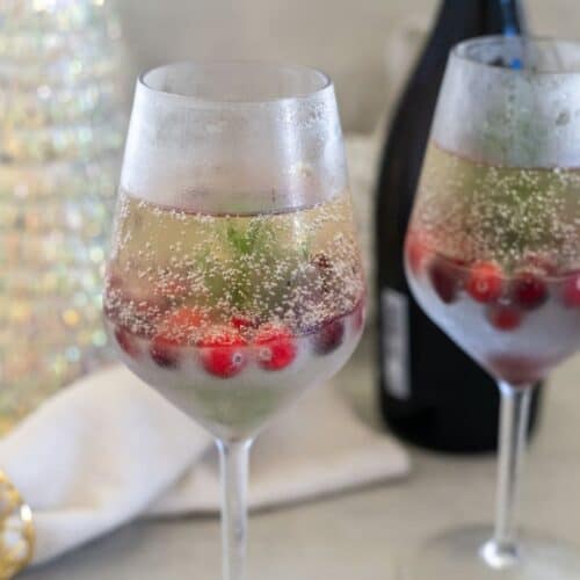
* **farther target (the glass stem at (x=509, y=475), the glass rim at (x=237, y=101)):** glass stem
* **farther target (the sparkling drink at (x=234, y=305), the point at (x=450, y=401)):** point at (x=450, y=401)
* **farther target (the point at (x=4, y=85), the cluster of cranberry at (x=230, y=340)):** point at (x=4, y=85)
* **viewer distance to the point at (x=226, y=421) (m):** 0.560
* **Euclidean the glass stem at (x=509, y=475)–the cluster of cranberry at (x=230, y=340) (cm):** 18.7
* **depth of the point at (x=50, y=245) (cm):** 74.5
